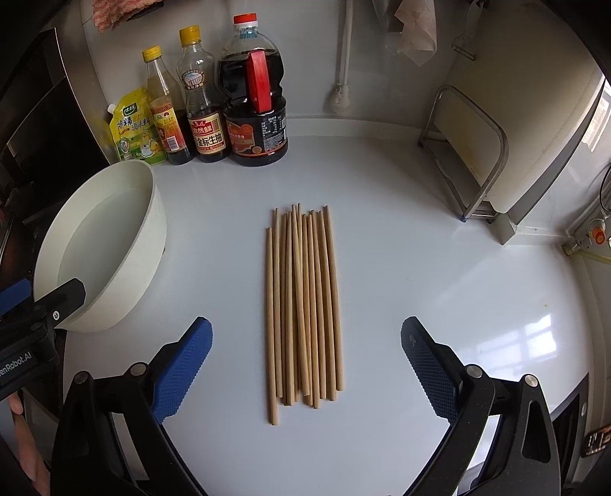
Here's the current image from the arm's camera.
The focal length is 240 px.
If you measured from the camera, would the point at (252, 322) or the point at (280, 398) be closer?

The point at (280, 398)

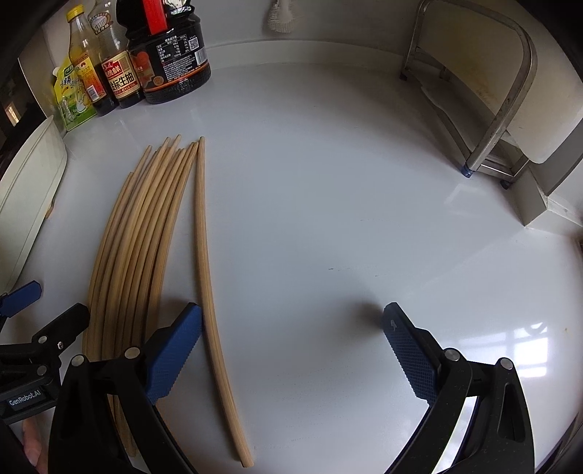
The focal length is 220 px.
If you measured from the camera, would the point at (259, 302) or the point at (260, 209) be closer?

The point at (259, 302)

